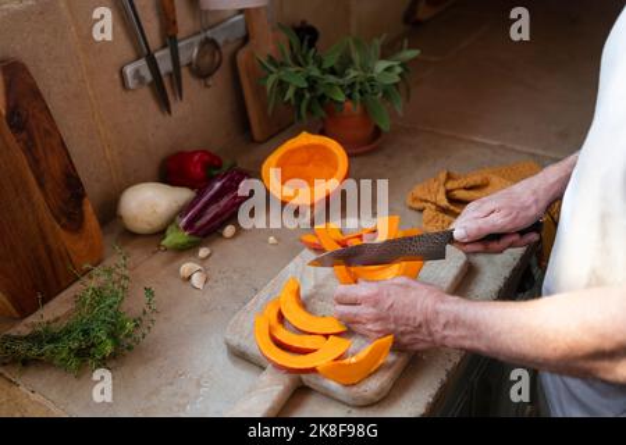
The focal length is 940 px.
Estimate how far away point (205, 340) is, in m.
1.745
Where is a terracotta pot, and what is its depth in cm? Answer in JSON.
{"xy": [351, 128], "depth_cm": 220.9}
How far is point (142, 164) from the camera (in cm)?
206.9
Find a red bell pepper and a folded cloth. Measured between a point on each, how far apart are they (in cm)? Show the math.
Red bell pepper: at (192, 168), depth: about 207.1 cm
Folded cloth: at (470, 189), depth: about 203.7 cm
Offset in the image plane: about 60.9 cm
Depth offset = 207.1 - 203.7 = 3.4 cm
Total distance = sqrt(offset in the image plane^2 + depth offset^2) = sqrt(60.9^2 + 3.4^2) = 61.0 cm
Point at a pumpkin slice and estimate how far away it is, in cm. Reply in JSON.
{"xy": [291, 359], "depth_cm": 160.2}
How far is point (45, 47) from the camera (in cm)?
181.1
